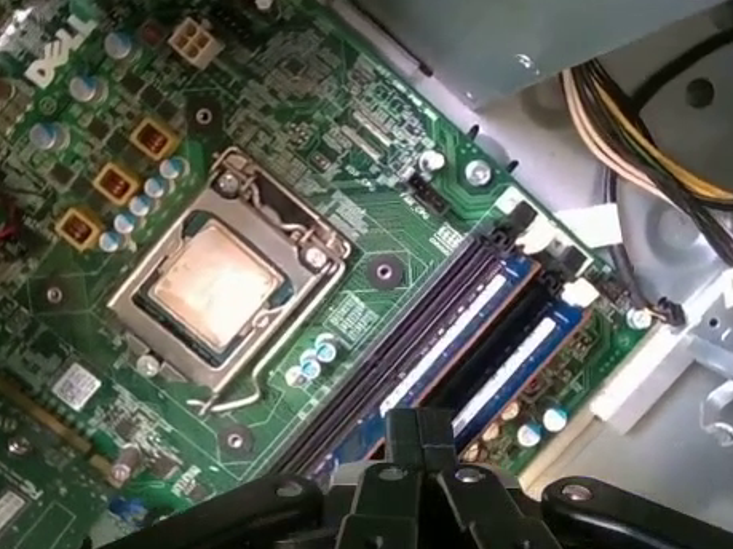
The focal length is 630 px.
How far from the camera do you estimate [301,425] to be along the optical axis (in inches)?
8.28

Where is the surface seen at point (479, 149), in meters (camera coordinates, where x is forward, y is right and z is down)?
(0.199, 0.036, -0.040)

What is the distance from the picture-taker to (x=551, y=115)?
206 mm

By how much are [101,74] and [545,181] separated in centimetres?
14.6

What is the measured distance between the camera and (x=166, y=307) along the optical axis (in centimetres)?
19.9

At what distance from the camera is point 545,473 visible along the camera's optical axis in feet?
0.76

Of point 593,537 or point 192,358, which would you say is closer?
point 593,537

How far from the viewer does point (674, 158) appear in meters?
0.21

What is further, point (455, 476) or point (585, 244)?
point (585, 244)

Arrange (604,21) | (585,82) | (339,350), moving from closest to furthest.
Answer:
1. (604,21)
2. (585,82)
3. (339,350)

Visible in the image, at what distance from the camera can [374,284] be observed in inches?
8.04

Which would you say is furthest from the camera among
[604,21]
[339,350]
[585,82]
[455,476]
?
[339,350]

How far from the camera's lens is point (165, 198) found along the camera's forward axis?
0.639 ft

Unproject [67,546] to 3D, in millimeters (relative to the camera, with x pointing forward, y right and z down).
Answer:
(170, -79, 72)

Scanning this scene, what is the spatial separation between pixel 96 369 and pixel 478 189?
5.39 inches

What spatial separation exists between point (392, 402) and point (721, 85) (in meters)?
0.15

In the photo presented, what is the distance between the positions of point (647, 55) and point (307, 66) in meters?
0.11

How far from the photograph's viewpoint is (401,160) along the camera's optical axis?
0.20 m

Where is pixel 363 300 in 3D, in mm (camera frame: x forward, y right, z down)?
(205, -1, 8)

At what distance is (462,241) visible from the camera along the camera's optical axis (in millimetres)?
202

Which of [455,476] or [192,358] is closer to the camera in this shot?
[455,476]

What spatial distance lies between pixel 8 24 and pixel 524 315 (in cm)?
18.1

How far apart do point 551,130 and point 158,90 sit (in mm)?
127
